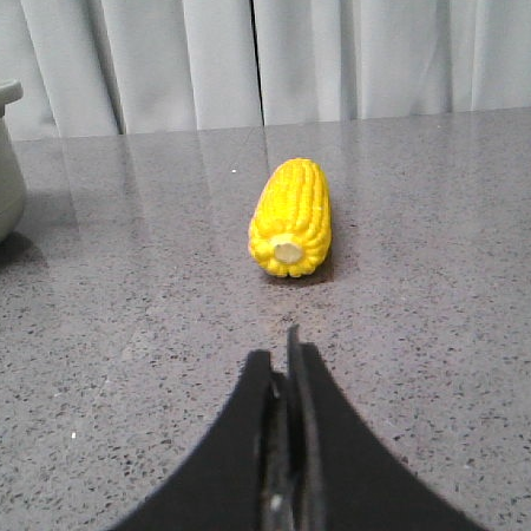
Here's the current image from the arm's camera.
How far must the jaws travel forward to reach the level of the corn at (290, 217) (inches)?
9.1 inches.
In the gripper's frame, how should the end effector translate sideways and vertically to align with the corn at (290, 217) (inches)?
0.2 inches right / 1.7 inches down.
